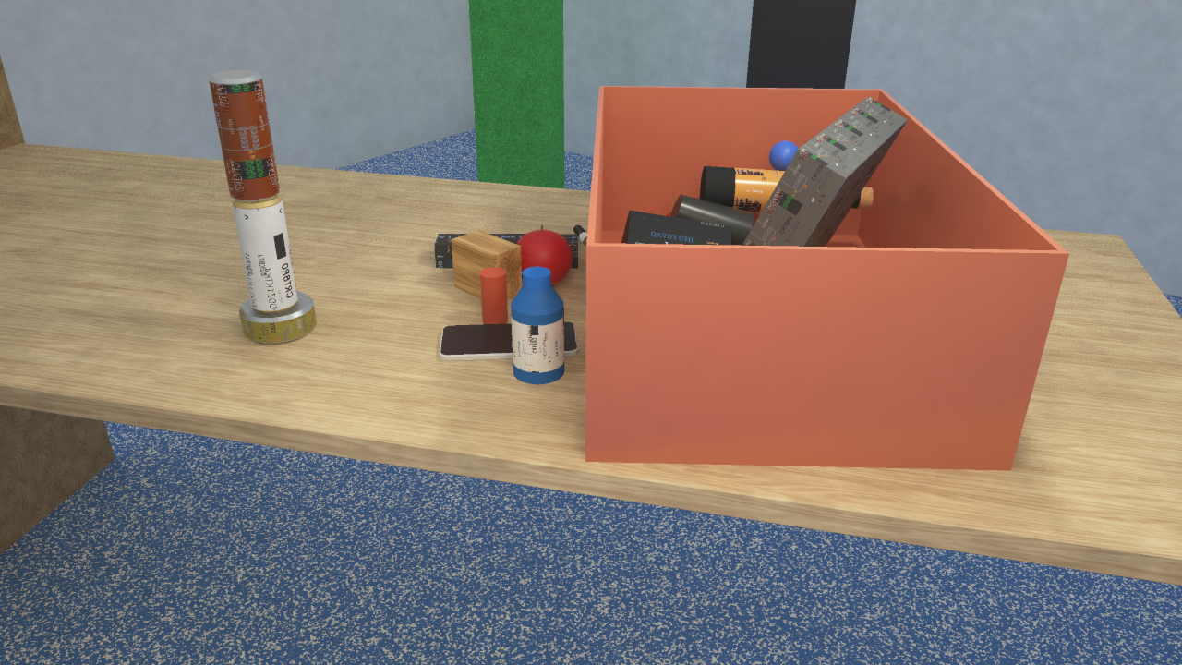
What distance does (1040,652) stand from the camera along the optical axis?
1653 mm

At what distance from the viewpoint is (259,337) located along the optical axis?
106.1 centimetres

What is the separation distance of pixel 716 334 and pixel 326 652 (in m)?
1.175

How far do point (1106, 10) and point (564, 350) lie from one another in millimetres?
2637

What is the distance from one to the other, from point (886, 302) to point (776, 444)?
16.8 centimetres

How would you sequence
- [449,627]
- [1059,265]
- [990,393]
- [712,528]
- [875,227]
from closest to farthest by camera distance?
1. [1059,265]
2. [990,393]
3. [875,227]
4. [449,627]
5. [712,528]

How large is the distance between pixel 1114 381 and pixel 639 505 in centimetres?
116.5

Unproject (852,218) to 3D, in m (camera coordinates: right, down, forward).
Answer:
(0.393, -0.171, 1.371)

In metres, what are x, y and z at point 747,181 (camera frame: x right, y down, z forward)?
(0.210, -0.203, 1.228)

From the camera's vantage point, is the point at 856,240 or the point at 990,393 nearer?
the point at 990,393

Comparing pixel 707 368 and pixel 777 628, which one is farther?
pixel 777 628

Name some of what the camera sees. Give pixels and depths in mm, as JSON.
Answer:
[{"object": "can", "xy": [266, 255], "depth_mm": 1026}, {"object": "cylinder", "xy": [494, 296], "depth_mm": 1093}]

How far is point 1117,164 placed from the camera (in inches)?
117.17

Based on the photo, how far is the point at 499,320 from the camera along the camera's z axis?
111.0 cm

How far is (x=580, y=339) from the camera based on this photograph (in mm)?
1084

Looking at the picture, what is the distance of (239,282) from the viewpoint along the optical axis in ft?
4.011

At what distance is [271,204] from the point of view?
39.66 inches

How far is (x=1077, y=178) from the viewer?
306.7cm
